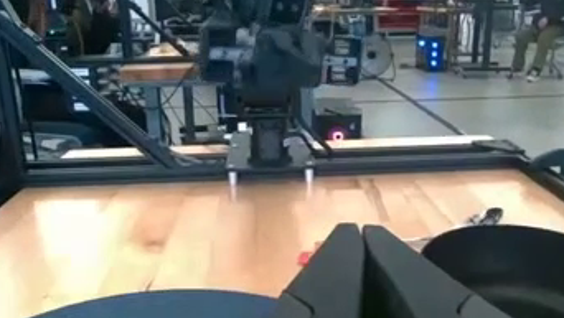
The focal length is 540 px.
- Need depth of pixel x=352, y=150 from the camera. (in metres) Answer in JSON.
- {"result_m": 0.737}
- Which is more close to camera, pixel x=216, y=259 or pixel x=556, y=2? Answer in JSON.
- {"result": "pixel x=216, y=259"}
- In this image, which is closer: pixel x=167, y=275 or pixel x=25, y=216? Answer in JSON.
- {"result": "pixel x=167, y=275"}
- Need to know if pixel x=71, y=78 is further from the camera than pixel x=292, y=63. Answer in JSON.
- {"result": true}
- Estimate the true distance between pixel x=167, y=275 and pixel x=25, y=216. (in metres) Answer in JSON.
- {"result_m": 0.231}
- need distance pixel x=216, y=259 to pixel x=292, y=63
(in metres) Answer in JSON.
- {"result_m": 0.216}
